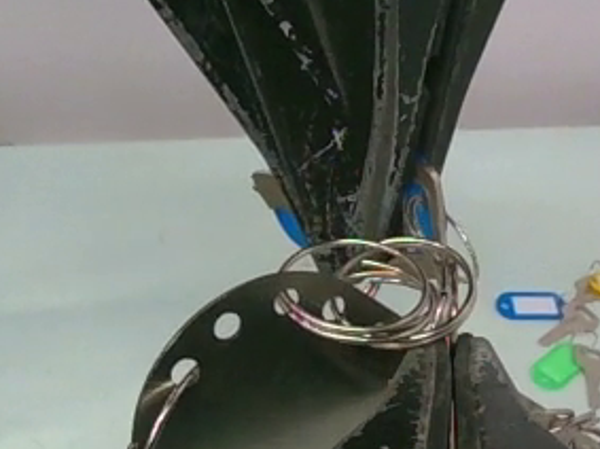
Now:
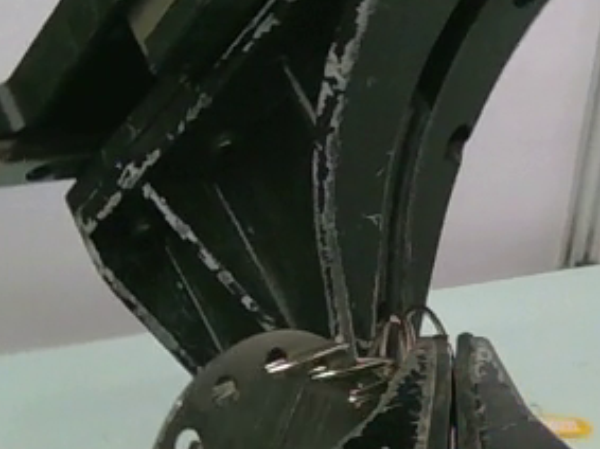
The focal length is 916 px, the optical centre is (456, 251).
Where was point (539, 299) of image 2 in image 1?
out of view
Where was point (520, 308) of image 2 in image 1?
out of view
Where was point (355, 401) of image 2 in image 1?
moved
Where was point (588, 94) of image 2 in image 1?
out of view
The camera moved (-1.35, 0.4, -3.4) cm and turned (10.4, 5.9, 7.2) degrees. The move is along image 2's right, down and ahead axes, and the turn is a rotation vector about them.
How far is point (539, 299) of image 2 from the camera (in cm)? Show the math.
In image 1: out of view, so can't triangulate
Depth ≈ 87.7 cm
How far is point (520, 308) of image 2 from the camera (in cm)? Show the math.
In image 1: out of view, so can't triangulate
Depth ≈ 85.2 cm
